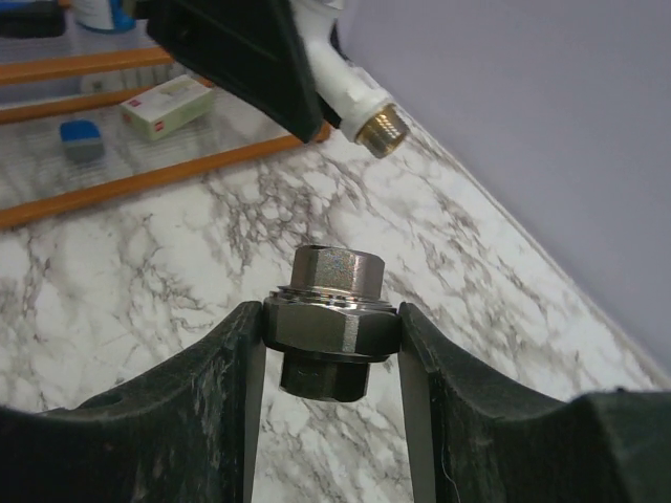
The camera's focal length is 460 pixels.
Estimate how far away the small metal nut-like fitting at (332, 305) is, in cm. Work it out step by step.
Real span ~ 4.2 cm
Endpoints: (332, 247), (332, 400)
Apparent span = 400 - 247 = 153 px
Distance from the camera = focal length * real span / apparent span = 460 * 4.2 / 153 = 12.6 cm
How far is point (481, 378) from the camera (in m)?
0.083
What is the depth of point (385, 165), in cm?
72.3
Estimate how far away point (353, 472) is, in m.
0.426
